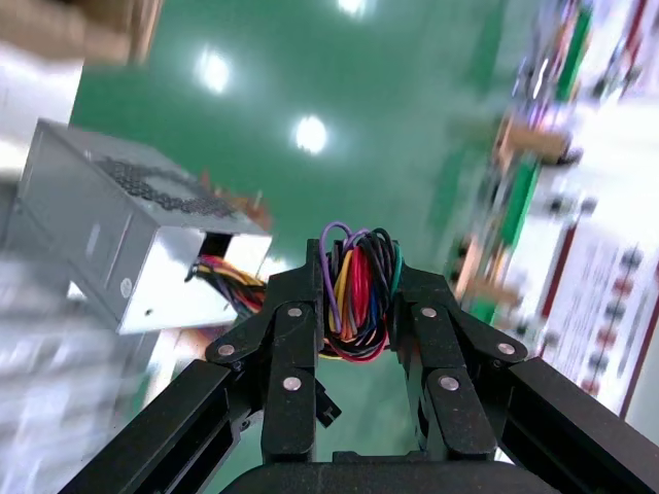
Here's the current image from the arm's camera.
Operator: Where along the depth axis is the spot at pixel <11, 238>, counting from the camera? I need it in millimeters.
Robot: It's 474 mm away.
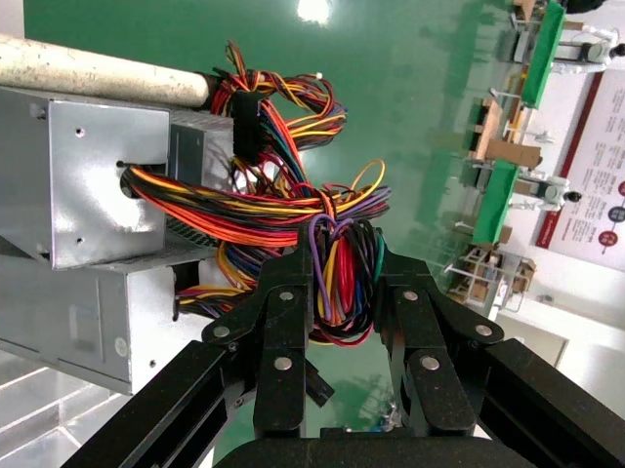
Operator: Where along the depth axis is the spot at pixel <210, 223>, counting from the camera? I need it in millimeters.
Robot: It's 232 mm away.
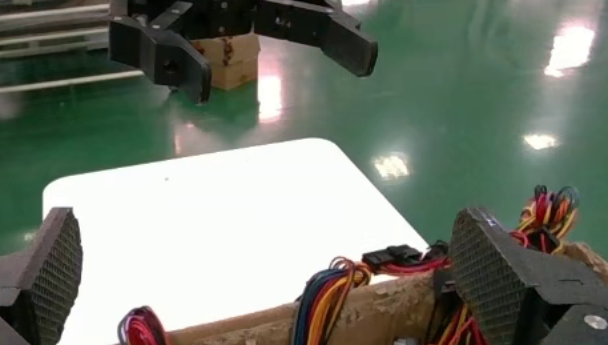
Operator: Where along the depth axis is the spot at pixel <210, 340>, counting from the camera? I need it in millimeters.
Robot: It's 403 mm away.
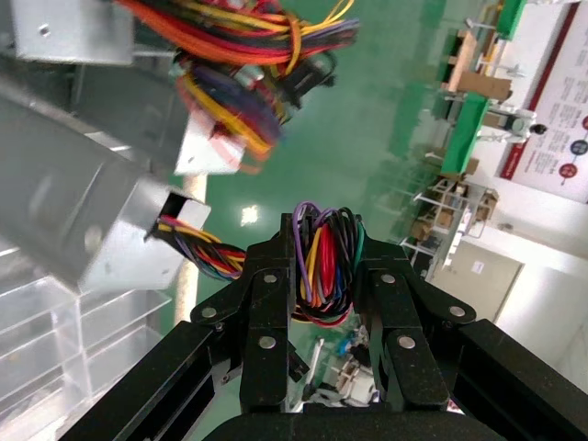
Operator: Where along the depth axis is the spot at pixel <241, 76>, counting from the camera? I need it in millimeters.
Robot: It's 269 mm away.
